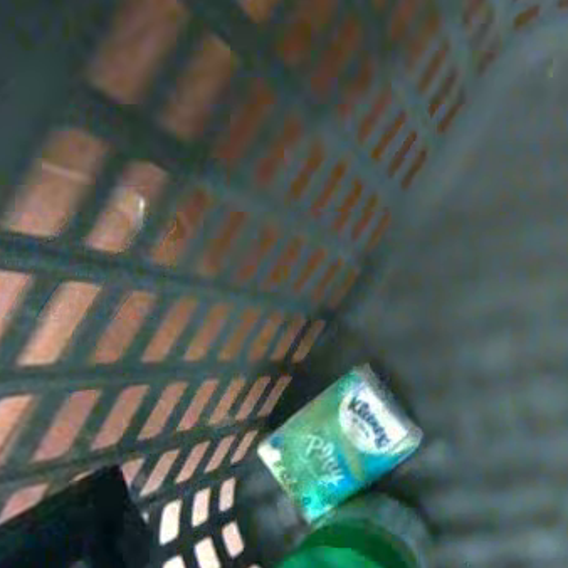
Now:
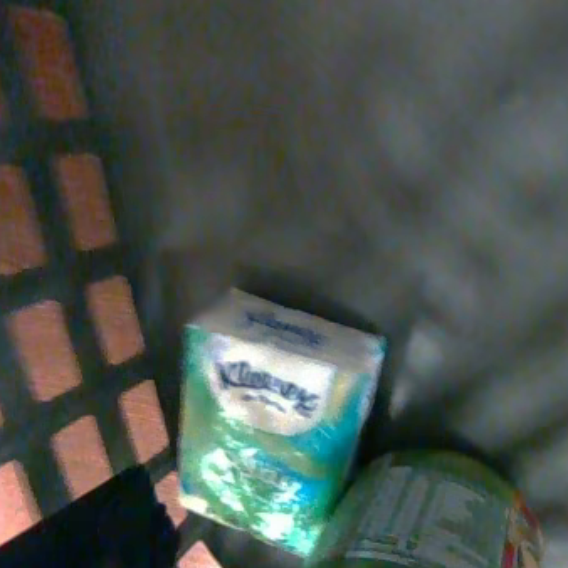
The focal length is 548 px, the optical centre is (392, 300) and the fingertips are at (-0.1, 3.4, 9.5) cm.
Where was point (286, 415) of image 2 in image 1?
[367, 440]
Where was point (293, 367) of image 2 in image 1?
[388, 421]
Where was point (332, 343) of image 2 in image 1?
[405, 422]
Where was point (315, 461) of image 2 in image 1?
[362, 471]
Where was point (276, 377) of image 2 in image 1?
[377, 420]
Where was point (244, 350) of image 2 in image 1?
[371, 399]
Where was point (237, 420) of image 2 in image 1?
[340, 428]
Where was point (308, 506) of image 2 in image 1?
[335, 491]
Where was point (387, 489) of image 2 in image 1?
[385, 508]
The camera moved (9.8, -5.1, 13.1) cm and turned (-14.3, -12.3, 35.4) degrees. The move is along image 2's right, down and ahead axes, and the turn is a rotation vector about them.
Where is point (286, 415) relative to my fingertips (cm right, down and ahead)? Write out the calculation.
Same point in image 1: (367, 440)
Lens distortion: small
Without the rotation = (367, 440) rotated by (14.3, 12.3, -35.4) degrees = (523, 263)
Disparity in x = 523 - 286 = 237 px
Pixels from centre = 523 - 392 = 131 px
Depth = (focal length × move right - pixels from centre × move ahead) / disparity = (548 × 9.8 - 131 × 13.1) / 237 = (5370.4 - 1716.1) / 237 = 3654.3 / 237 = 15.4 cm
Right of the camera = (x - centre x) × depth / focal length = (286 - 392) × 15.4 / 548 = -3.0 cm
Down from the camera = (y - centre y) × depth / focal length = (415 - 300) × 15.4 / 548 = 3.2 cm
From the fingertips = (right, down, depth) - fingertips = (-3.0, 3.2, 15.4) - (-0.1, 3.4, 9.5) = (-2.9, -0.2, 5.9) cm
Between the fingers? no
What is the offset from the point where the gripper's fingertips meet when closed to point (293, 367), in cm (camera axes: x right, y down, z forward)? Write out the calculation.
Same point in image 1: (388, 421)
Lens distortion: small
Without the rotation = (388, 421) rotated by (14.3, 12.3, -35.4) degrees = (530, 236)
Disparity in x = 530 - 293 = 237 px
Pixels from centre = 530 - 392 = 138 px
Depth = (focal length × move right - pixels from centre × move ahead) / disparity = (548 × 9.8 - 138 × 13.1) / 237 = (5370.4 - 1807.8) / 237 = 3562.6 / 237 = 15.0 cm
Right of the camera = (x - centre x) × depth / focal length = (293 - 392) × 15.0 / 548 = -2.7 cm
Down from the camera = (y - centre y) × depth / focal length = (367 - 300) × 15.0 / 548 = 1.8 cm
From the fingertips = (right, down, depth) - fingertips = (-2.7, 1.8, 15.0) - (-0.1, 3.4, 9.5) = (-2.6, -1.6, 5.5) cm
Between the fingers? no
